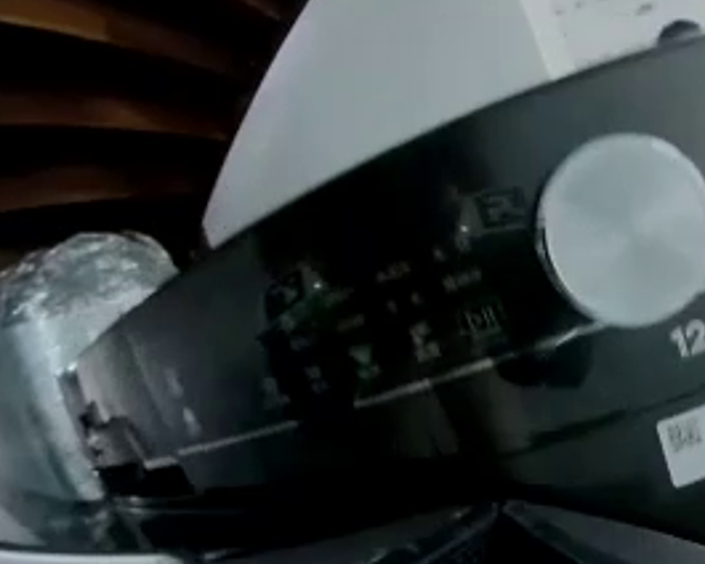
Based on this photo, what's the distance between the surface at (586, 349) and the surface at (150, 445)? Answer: 28.2 centimeters
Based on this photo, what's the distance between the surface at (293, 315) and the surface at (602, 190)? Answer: 13.9 centimeters
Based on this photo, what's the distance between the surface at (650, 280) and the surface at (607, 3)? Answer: 438.3 centimeters
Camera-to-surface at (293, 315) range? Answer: 19.0 centimeters
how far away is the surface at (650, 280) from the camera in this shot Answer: 10.6 centimeters
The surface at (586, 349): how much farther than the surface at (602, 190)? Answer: 2.3 centimeters
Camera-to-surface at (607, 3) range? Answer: 286.7 centimeters
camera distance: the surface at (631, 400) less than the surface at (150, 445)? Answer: Yes
